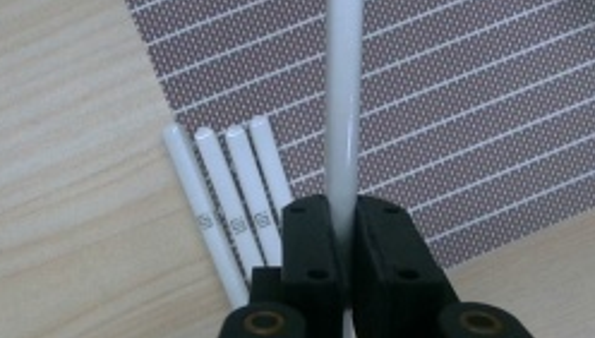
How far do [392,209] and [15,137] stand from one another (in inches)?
5.70

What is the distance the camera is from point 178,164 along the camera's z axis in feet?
0.585

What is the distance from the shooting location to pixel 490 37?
19.2 centimetres

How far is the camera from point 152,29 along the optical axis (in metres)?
0.186

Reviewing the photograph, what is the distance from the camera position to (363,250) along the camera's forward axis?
8.8 centimetres

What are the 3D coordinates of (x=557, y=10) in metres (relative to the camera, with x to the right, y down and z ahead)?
(0.095, -0.058, 0.194)

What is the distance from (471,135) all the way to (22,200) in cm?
16.1

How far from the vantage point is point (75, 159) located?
183 mm

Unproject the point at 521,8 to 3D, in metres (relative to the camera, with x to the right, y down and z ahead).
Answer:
(0.082, -0.058, 0.193)

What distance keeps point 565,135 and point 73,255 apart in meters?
0.183

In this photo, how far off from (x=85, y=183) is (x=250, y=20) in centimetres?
8.2

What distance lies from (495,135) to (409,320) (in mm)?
134

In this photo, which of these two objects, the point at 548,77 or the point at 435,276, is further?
the point at 548,77

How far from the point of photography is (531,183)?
191 mm

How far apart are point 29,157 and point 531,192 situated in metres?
0.180

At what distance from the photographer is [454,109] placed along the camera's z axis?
191mm

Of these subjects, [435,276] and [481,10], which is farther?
[481,10]

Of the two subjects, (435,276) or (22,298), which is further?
(22,298)

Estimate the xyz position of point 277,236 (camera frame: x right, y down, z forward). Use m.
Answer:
(-0.007, 0.023, 0.179)

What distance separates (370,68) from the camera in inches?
7.46

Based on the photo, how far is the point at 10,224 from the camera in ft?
0.595
